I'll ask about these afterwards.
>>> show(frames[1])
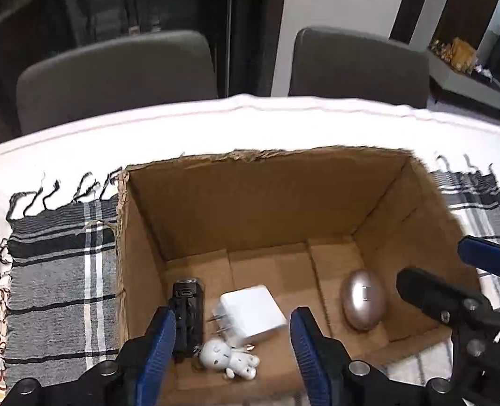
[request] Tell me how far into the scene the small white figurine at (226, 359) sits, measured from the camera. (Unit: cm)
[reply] Roughly 22.5cm
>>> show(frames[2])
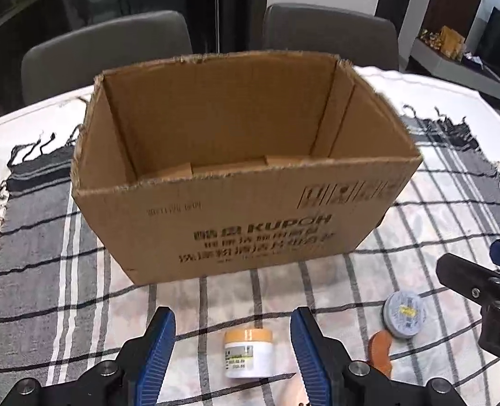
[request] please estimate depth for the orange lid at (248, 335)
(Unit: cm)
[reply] Roughly 20.6cm
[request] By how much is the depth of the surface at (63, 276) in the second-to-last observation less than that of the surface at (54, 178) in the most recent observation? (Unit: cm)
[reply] 6.2cm
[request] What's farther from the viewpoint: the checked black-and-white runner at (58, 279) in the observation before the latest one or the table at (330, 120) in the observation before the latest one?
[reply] The table
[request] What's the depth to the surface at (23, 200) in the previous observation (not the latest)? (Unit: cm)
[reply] Roughly 33.0cm
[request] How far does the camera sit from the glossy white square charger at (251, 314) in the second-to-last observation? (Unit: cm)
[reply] Roughly 23.8cm
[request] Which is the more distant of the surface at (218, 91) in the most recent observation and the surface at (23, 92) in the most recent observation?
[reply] The surface at (23, 92) in the most recent observation
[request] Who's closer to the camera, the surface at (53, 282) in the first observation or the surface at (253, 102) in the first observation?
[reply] The surface at (53, 282) in the first observation
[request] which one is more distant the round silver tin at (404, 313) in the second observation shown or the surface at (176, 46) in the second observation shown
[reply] The surface at (176, 46) in the second observation shown
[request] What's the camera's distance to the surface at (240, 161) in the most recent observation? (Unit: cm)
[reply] Roughly 35.1cm
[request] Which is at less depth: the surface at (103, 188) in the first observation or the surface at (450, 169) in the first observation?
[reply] The surface at (103, 188) in the first observation
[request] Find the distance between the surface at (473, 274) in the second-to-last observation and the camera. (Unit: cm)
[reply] Roughly 16.0cm
